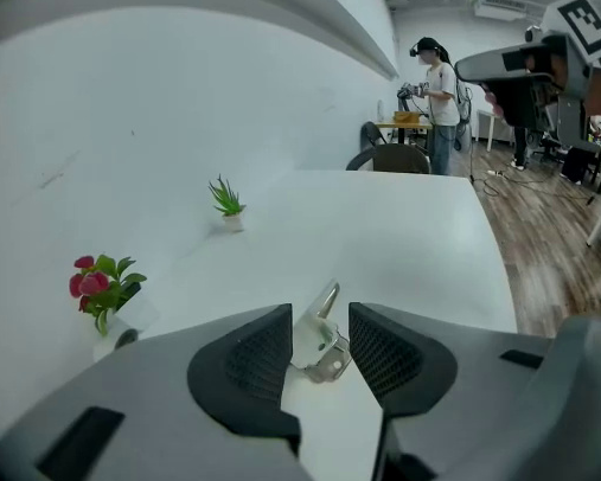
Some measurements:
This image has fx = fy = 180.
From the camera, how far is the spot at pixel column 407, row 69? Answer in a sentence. Seen from the camera, the spot at pixel column 407, row 69 lies at a depth of 243.3cm.
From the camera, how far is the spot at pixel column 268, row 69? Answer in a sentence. Seen from the camera, the spot at pixel column 268, row 69 lies at a depth of 44.8cm.
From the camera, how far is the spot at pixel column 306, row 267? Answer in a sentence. Seen from the camera, the spot at pixel column 306, row 267 lies at a depth of 29.7cm.
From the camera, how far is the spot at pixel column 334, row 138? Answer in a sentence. Seen from the camera, the spot at pixel column 334, row 138 lies at a depth of 94.8cm.
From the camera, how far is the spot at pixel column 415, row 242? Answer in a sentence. Seen from the camera, the spot at pixel column 415, row 242 lies at a depth of 27.5cm.
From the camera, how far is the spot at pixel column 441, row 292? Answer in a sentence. Seen from the camera, the spot at pixel column 441, row 292 lies at a depth of 20.0cm.
